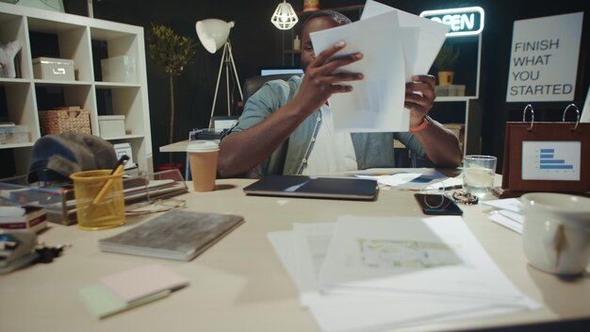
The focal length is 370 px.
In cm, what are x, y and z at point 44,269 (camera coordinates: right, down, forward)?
(-37, 15, 54)

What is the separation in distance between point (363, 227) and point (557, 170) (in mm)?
578

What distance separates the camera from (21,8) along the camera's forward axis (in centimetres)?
205

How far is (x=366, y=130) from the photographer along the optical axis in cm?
104

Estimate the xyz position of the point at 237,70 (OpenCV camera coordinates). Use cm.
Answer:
(-67, -112, 429)

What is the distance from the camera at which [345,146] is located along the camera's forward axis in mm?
1666

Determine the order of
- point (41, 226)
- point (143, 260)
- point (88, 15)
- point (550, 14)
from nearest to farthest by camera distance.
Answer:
point (143, 260) → point (41, 226) → point (88, 15) → point (550, 14)

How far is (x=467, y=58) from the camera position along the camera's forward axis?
12.2 ft

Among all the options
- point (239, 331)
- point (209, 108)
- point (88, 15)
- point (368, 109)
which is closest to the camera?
point (239, 331)

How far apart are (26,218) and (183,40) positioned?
2.74 metres

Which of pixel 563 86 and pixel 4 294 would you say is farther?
pixel 563 86

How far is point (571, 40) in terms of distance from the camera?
2906mm

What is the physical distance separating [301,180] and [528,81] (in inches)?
116

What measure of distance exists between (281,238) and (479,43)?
346cm

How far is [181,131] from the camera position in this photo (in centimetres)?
377

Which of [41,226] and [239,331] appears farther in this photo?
[41,226]

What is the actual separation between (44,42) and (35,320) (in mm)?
2791

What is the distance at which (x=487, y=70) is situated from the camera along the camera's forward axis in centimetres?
367

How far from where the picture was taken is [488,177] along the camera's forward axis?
97 centimetres

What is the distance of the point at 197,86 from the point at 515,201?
3511mm

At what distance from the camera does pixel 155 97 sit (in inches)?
136

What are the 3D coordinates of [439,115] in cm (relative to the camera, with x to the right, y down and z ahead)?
(153, -53, 389)

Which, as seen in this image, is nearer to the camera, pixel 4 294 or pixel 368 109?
pixel 4 294
